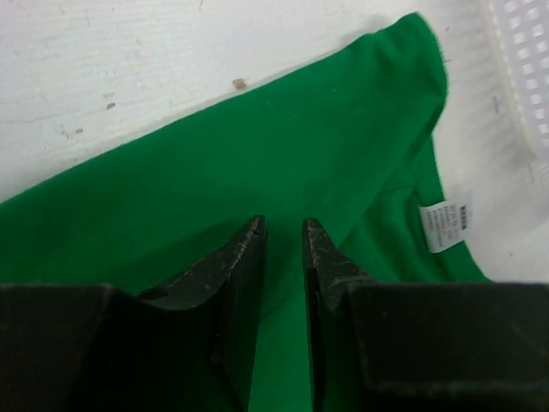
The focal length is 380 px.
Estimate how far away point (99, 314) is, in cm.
3.3
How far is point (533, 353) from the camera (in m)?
0.032
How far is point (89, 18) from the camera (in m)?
0.146
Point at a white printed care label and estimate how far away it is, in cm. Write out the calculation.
Position in the image: (446, 219)
Opposite edges: (425, 231), (471, 216)
Span in the image = √((471 - 425)² + (231 - 216)²) = 48 px
Real span ≈ 2.9 cm
Distance = focal length × real span / span in the image = 380 × 2.9 / 48 = 23.0 cm
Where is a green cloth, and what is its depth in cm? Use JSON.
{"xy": [328, 144], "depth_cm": 18.8}
